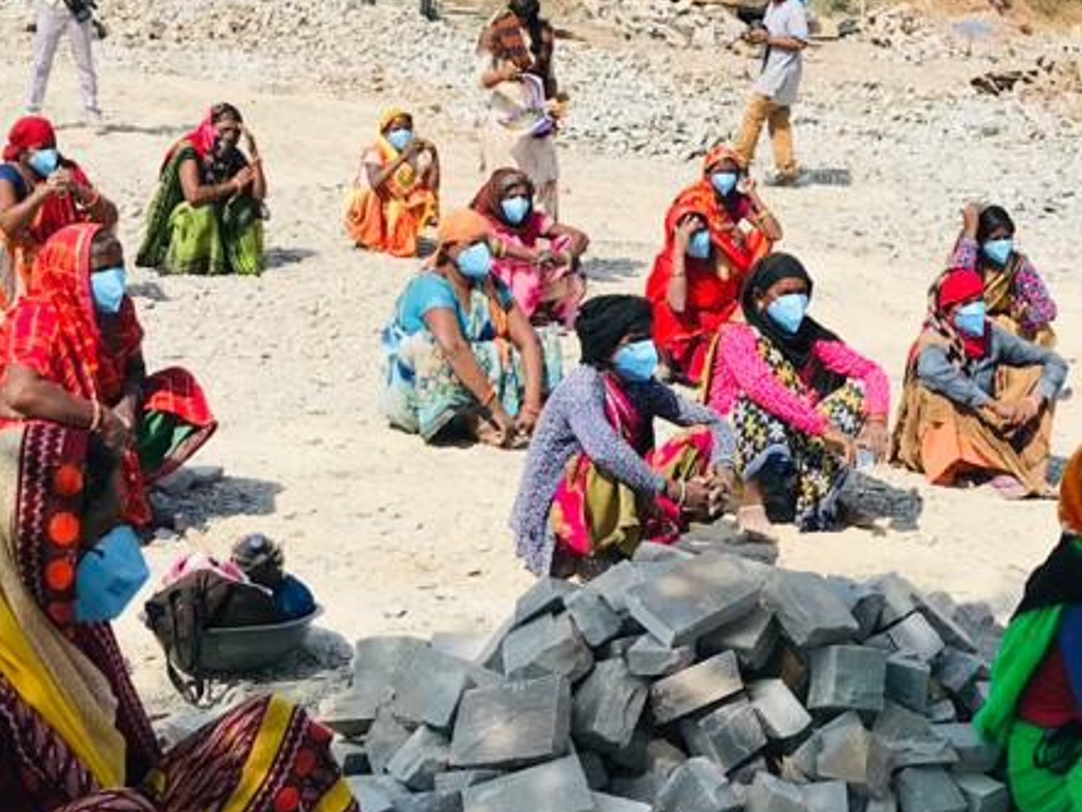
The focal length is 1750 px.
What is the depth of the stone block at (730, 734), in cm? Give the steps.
Opposite edges: (690, 753), (760, 719)
True size ≈ 18.7 cm
Size in pixels = √((760 − 690)² + (753 − 719)²) = 78 px
Distance from the camera = focal length × true size / size in pixels = 1750 × 18.7 / 78 = 419.6 cm
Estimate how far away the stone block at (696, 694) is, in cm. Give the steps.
Opposite edges: (648, 709), (740, 668)
True size ≈ 24.5 cm
Size in pixels = √((740 − 648)² + (709 − 668)²) = 101 px
Distance from the camera = focal length × true size / size in pixels = 1750 × 24.5 / 101 = 424.5 cm
